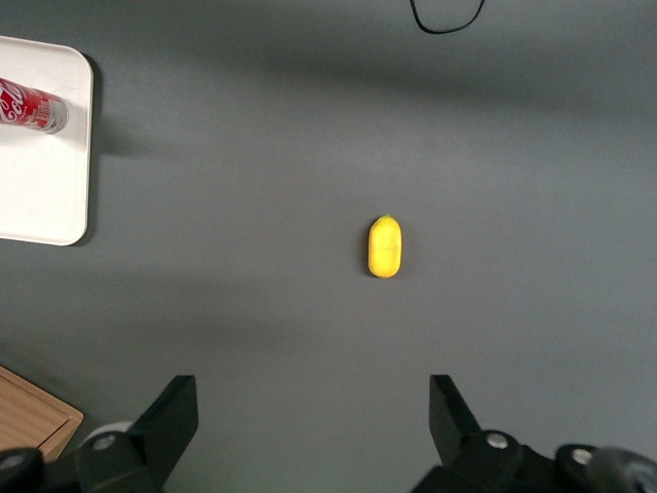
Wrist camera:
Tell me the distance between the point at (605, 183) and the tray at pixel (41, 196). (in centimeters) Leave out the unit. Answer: 81.6
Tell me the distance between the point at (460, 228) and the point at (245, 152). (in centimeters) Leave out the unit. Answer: 32.9
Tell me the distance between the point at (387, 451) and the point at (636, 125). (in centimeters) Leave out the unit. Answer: 62.4
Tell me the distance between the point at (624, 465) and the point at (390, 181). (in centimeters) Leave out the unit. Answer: 50.4
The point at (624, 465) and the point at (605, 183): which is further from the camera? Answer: point at (605, 183)
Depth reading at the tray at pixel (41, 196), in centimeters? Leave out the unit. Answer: 54.8
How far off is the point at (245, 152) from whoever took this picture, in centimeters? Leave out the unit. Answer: 55.3
